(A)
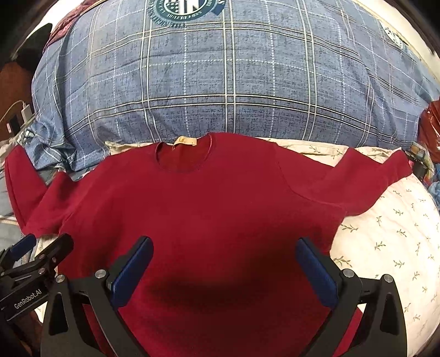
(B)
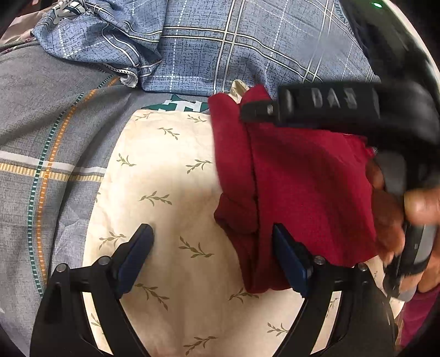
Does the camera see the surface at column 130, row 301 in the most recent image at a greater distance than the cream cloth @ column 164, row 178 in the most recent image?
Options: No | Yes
No
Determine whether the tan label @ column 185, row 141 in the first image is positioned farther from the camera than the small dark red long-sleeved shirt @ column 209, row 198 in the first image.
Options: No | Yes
Yes
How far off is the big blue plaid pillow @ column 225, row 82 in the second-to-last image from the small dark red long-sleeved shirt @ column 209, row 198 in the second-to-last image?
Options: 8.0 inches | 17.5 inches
8.0 inches
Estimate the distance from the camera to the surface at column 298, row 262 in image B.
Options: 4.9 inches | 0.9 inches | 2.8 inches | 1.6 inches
2.8 inches
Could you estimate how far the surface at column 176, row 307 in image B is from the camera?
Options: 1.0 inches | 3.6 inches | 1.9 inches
3.6 inches
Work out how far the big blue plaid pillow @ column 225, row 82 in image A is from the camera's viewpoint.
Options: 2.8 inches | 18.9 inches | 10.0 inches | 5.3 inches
10.0 inches
